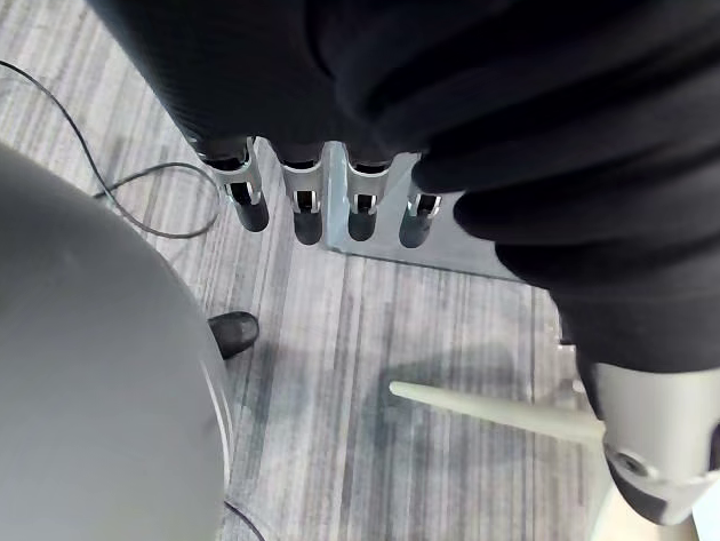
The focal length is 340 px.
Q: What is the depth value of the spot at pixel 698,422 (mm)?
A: It's 61 millimeters away.
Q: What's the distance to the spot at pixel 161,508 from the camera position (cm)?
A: It's 14.2 centimeters away.
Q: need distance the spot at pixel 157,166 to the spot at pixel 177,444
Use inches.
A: I'd say 23.0 inches.
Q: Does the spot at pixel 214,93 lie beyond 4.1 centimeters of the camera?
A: Yes
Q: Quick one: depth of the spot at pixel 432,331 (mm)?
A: Estimated at 670 millimeters.
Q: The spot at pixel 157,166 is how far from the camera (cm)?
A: The camera is 60.7 centimeters from the spot at pixel 157,166.
